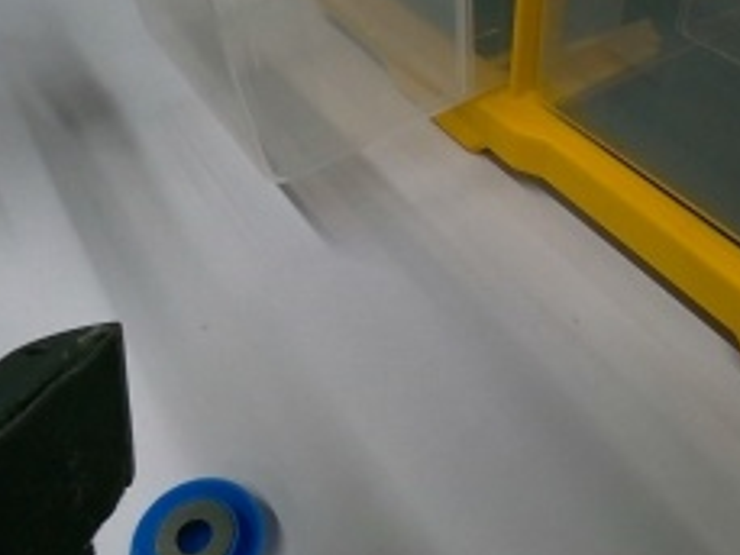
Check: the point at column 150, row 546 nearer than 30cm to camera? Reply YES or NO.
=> YES
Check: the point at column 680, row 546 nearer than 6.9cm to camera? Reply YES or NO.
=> NO
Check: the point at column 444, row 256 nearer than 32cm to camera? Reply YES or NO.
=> YES
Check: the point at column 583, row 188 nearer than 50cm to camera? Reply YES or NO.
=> YES
